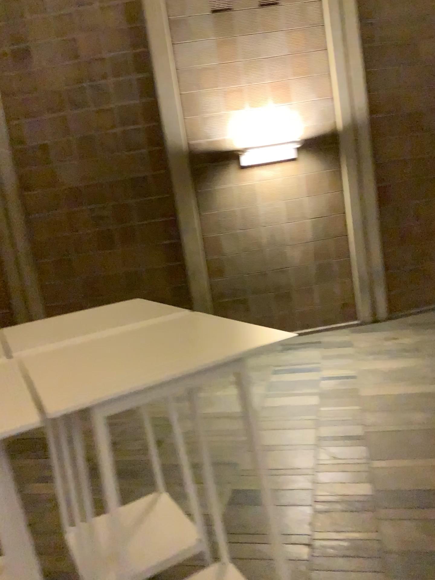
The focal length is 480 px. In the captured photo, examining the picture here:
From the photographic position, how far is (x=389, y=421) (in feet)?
10.3

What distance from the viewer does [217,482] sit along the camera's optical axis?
2.66m

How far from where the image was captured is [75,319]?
1.78 m

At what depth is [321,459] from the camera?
2.78 metres

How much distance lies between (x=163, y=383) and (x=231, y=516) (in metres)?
1.62

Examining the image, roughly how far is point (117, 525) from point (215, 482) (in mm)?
791

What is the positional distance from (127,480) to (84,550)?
3.17ft

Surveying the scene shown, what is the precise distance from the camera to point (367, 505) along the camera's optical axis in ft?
7.64

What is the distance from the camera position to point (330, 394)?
145 inches

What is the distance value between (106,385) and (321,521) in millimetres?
1678

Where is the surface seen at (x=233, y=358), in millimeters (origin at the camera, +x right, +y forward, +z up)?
(40, 1134, -175)

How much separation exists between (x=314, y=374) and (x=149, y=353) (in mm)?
3188

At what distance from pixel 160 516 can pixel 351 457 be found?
4.21 ft

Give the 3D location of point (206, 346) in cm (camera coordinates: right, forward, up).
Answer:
(-3, 121, -16)

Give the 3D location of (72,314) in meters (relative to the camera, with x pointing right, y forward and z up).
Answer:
(-0.56, 1.88, -0.12)

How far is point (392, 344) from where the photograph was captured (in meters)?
4.71

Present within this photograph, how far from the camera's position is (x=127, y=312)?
1.78m

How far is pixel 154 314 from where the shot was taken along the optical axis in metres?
1.66
